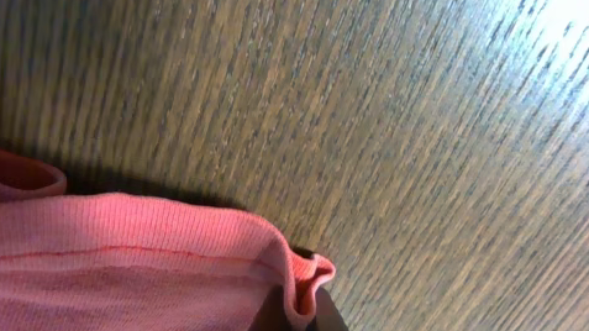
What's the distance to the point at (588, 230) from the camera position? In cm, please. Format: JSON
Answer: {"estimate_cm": 8.8}
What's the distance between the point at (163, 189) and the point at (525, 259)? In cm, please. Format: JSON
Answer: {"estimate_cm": 8.3}
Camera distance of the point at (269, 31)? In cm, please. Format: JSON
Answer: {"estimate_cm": 7.3}
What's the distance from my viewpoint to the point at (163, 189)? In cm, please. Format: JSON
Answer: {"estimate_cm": 8.6}
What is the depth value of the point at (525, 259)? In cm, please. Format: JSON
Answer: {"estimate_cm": 9.2}
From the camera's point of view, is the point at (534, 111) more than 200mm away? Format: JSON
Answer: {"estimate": false}
